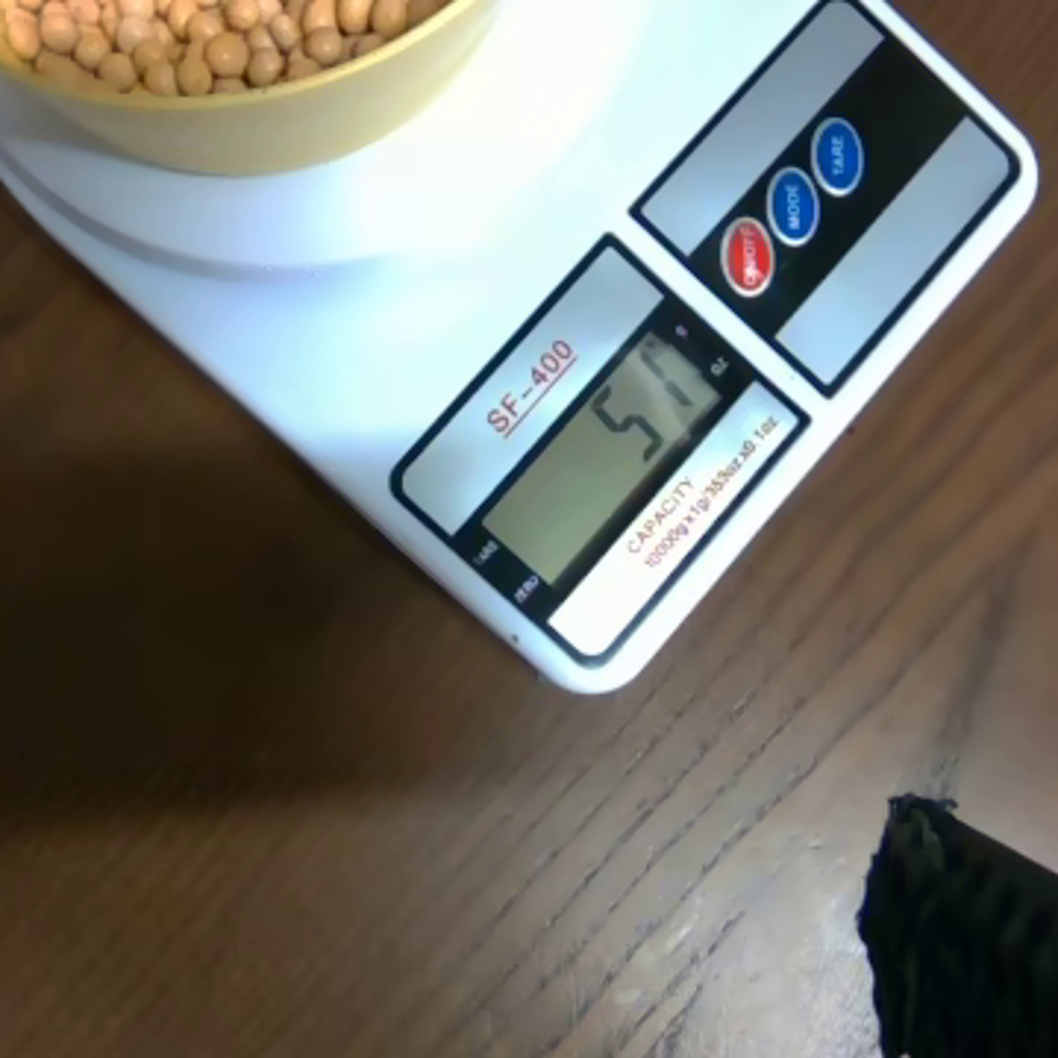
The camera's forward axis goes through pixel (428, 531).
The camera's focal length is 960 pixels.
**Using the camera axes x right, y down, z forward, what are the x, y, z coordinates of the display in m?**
(0.036, -0.018, 0.181)

